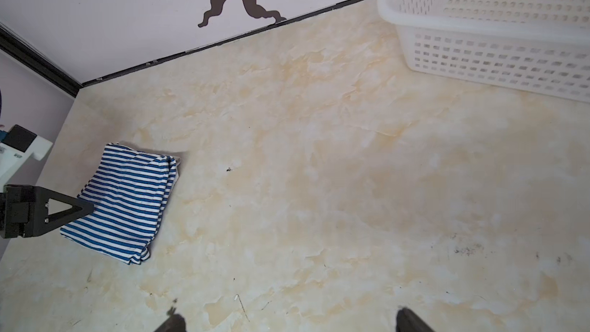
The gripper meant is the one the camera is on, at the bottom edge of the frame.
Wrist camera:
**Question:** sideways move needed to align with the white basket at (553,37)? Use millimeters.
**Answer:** right by 218 millimeters

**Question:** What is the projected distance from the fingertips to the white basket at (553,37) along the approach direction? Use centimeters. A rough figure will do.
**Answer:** around 18 centimeters

